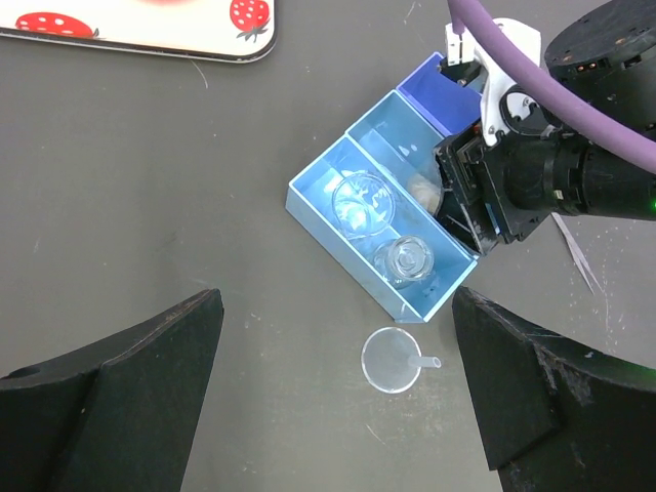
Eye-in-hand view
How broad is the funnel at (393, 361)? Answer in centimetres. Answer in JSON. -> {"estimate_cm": 6.4}
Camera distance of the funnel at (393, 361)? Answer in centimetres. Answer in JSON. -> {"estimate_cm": 40.1}
